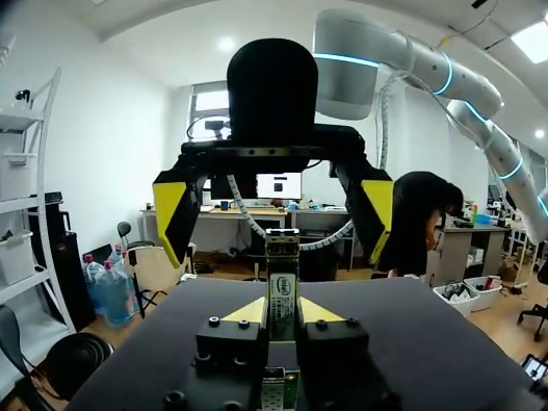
[request] From pixel (279,281), how far is pixel (311,209)? Give it in meters.
[reply] roughly 2.40 m
[request] Estimate how far from the lens pixel (279,281) is. Give it in meters.
[reply] roughly 0.10 m
[request] 1.9 m: is pixel (179,131) farther than that from the camera?
[reply] yes
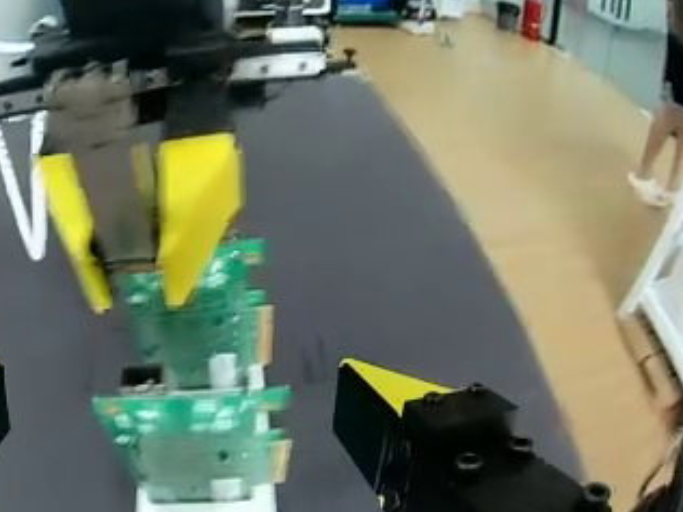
[request] From pixel (554,206), how far is pixel (191,100)? Give it in meters.
[reply] roughly 1.92 m
[request] Estimate how far from the lens pixel (435,251) is. Give it in meters.
[reply] roughly 0.43 m
[request] 0.065 m: is pixel (191,100) farther than that from the camera?
[reply] yes
